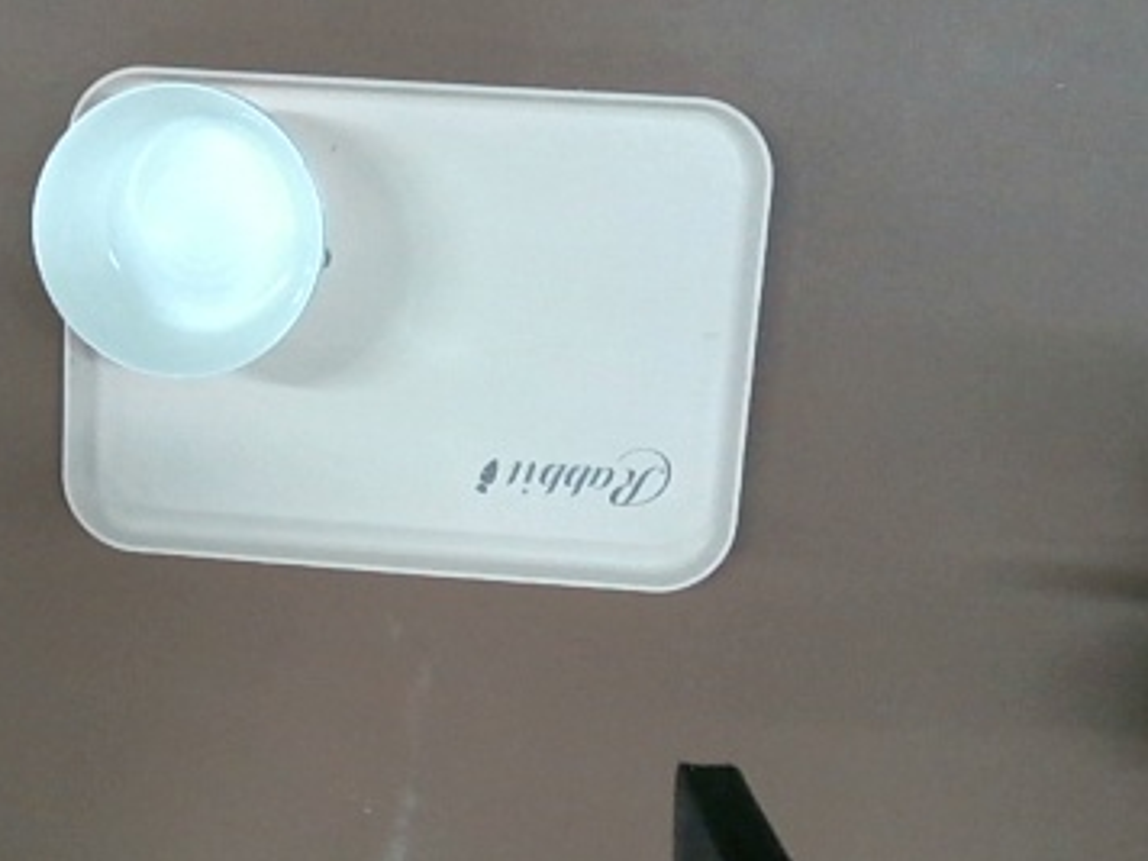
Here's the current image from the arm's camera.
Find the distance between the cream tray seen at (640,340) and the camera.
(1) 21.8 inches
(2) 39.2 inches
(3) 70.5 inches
1

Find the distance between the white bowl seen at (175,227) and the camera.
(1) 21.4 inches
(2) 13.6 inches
1

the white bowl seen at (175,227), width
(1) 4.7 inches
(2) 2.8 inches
1

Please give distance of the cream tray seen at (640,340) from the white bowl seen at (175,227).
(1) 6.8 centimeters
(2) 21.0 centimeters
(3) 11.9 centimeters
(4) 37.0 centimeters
2

